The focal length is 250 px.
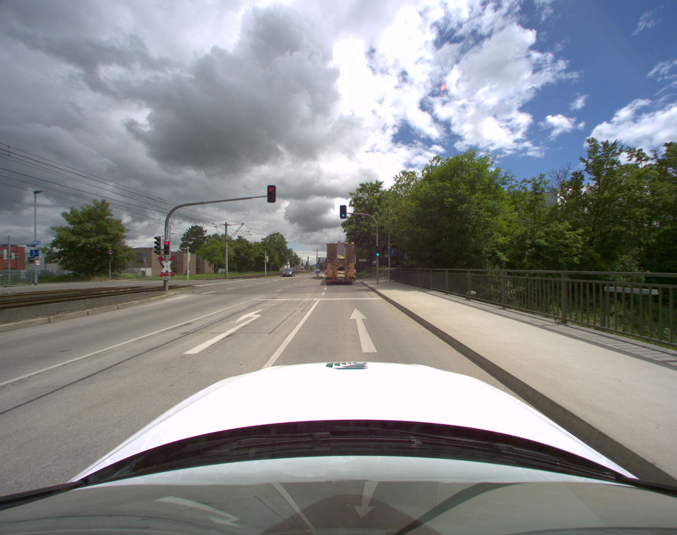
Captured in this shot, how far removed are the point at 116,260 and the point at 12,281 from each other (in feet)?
28.9

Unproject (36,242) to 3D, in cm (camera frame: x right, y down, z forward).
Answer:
(-2663, -204, 2197)

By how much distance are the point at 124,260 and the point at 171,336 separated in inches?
1319

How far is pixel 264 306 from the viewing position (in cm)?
1046

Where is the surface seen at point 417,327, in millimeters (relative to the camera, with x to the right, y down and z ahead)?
(1875, 1521, 6389)

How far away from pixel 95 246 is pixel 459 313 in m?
37.9

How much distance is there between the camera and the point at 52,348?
200 inches

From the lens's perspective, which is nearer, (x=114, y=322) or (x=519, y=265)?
(x=114, y=322)

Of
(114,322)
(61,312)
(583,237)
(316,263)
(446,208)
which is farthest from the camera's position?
(316,263)

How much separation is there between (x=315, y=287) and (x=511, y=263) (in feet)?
48.2

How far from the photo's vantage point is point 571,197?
1904 cm

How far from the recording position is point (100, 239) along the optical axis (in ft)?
93.9

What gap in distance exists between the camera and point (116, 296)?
41.2ft

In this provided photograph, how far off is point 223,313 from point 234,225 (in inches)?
1108

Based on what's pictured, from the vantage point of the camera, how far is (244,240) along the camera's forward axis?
5661 centimetres

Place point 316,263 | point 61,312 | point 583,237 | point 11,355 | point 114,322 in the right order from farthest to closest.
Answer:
point 316,263
point 583,237
point 61,312
point 114,322
point 11,355

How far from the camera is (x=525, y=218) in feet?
76.2

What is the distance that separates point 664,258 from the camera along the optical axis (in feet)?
65.2

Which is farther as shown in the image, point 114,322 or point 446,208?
point 446,208

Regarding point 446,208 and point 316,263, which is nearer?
point 446,208

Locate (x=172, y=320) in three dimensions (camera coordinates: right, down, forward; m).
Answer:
(-5.15, 1.63, 7.65)

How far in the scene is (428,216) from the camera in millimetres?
15782

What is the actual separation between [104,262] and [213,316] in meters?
32.3
